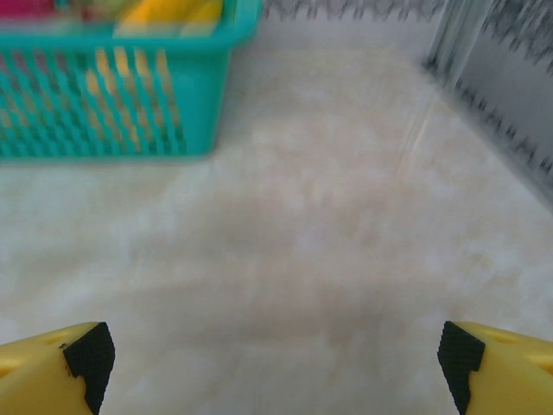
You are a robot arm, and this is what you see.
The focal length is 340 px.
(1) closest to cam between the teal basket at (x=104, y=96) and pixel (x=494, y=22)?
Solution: the teal basket at (x=104, y=96)
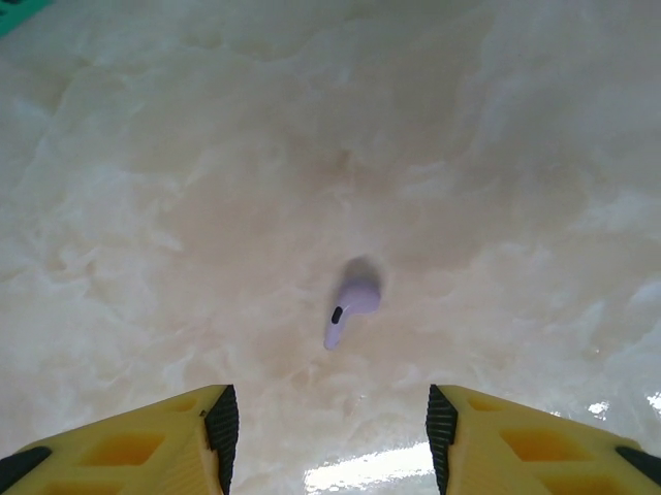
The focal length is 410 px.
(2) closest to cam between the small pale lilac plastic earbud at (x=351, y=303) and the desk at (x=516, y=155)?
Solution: the desk
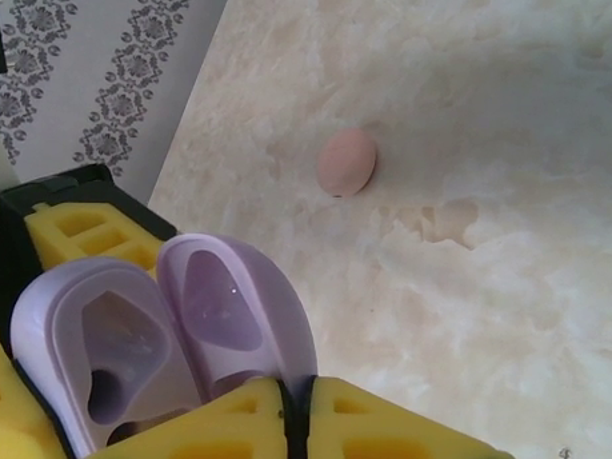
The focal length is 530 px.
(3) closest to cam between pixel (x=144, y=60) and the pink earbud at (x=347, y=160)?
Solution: the pink earbud at (x=347, y=160)
